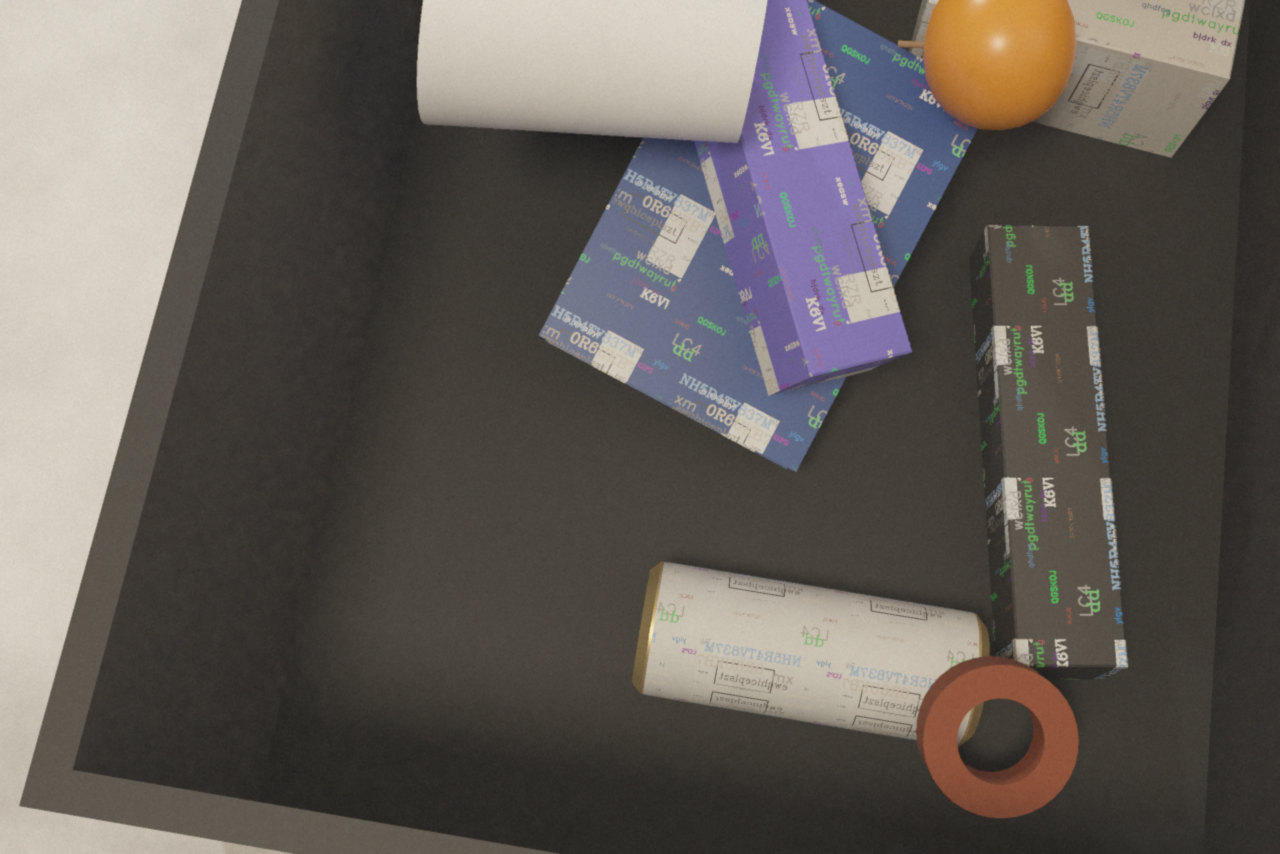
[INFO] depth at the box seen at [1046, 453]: 63.0 centimeters
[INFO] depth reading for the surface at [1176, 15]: 65.0 centimeters
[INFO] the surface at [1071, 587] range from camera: 61.3 centimeters
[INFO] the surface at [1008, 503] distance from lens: 62.3 centimeters
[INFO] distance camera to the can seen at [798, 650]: 58.8 centimeters
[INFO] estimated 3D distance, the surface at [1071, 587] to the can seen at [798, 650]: 11.6 centimeters
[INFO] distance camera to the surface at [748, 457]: 66.5 centimeters
